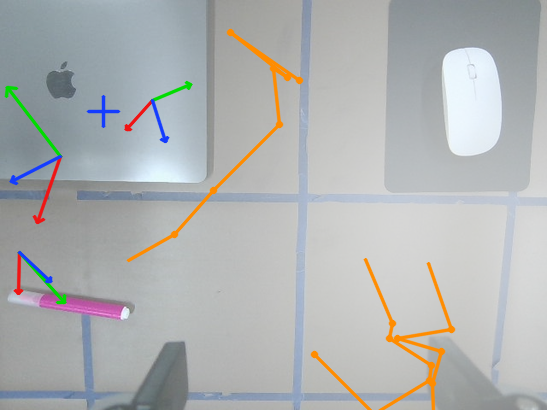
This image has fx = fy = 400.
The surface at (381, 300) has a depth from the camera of forty-six centimetres.
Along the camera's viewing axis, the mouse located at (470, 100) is forty-one centimetres out.
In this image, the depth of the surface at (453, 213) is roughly forty-five centimetres.
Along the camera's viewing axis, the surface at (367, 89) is forty-three centimetres out.
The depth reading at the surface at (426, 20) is forty-two centimetres.
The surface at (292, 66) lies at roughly forty-two centimetres from the camera.
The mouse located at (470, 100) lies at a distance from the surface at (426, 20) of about ten centimetres.
